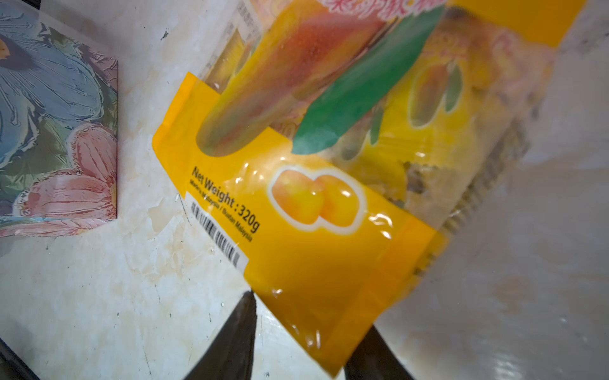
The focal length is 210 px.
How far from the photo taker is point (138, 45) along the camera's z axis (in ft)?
0.89

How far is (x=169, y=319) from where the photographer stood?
0.19 m

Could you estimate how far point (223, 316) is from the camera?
0.538 feet

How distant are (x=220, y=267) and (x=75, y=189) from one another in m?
0.18

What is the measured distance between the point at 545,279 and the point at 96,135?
0.37 meters

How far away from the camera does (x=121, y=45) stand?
0.29 metres

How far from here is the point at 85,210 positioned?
0.23 meters

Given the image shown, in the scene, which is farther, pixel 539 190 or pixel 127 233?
pixel 127 233

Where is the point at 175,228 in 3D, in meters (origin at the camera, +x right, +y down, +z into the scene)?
(-0.113, 0.043, 0.201)

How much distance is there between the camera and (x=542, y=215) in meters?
0.09

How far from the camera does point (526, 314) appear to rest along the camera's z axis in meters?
0.09

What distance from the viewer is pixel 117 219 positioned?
0.25 metres

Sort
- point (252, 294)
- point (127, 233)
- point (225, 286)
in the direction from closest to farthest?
point (252, 294) → point (225, 286) → point (127, 233)

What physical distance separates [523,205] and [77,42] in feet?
1.40

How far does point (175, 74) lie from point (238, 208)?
0.21 meters

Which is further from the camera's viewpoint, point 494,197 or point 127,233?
point 127,233

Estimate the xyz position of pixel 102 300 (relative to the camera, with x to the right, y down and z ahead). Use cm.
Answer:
(-22.3, 13.1, 24.7)

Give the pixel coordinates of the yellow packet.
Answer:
[313, 197]
